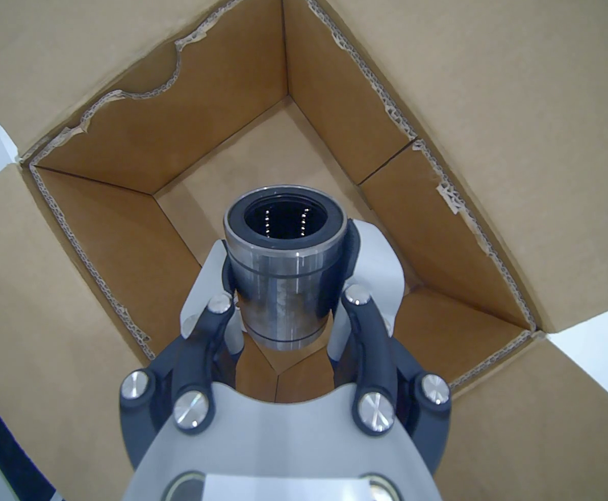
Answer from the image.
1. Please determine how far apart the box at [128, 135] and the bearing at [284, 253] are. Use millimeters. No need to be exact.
200 mm
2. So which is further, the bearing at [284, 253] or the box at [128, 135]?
The box
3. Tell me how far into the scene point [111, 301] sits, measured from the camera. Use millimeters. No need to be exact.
158 mm
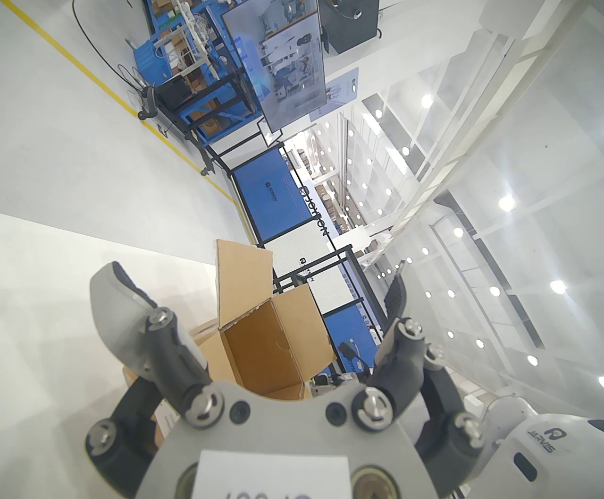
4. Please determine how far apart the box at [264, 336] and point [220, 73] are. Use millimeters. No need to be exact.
3043 mm
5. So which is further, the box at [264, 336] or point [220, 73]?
Point [220, 73]
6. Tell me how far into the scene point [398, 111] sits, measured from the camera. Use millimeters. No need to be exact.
4330 mm
